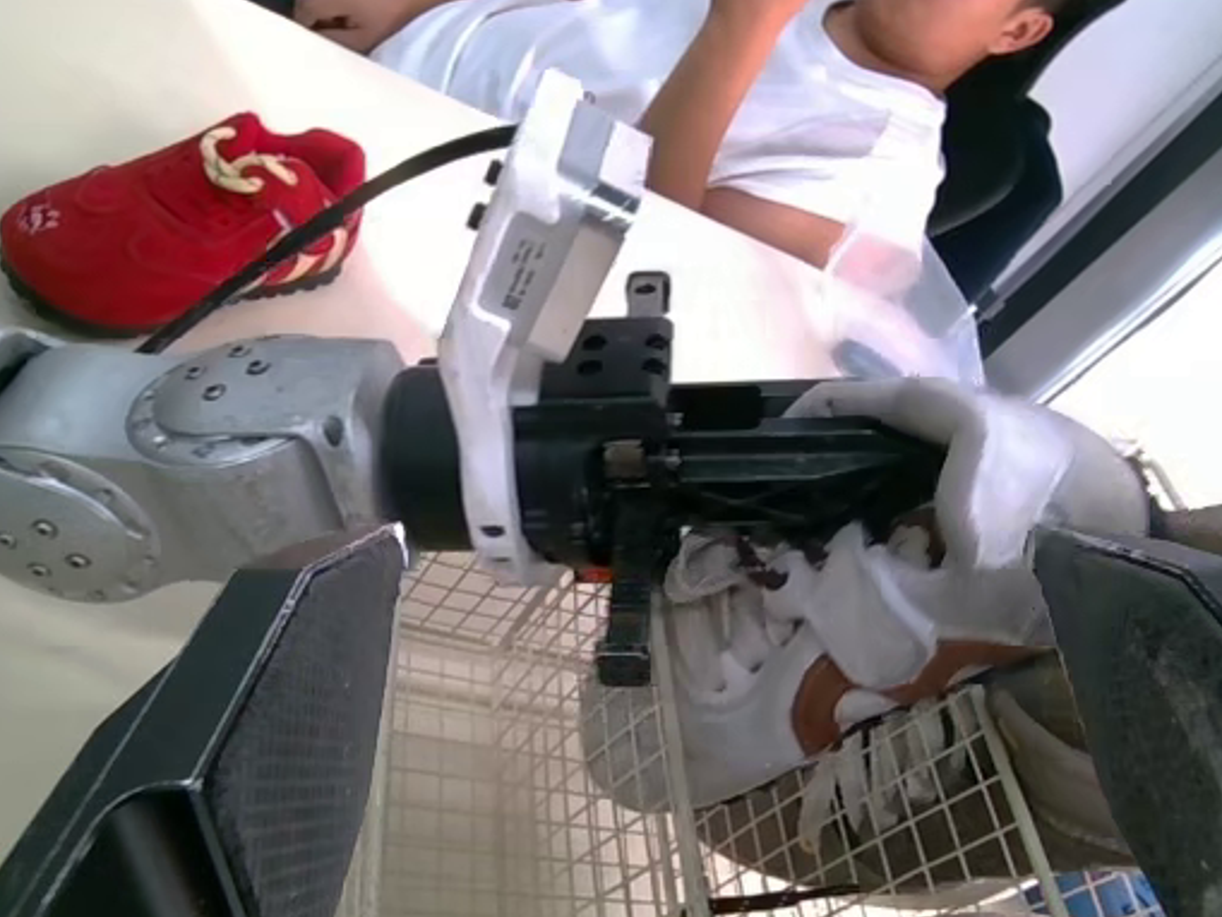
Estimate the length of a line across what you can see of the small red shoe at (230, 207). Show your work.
Actual span ≈ 15.6 cm
Endpoints: (17, 290), (362, 156)
Span in pixels = √((362 − 17)² + (290 − 156)²) = 370 px
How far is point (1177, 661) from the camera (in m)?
0.076
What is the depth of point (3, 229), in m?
0.347
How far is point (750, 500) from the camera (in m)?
0.215
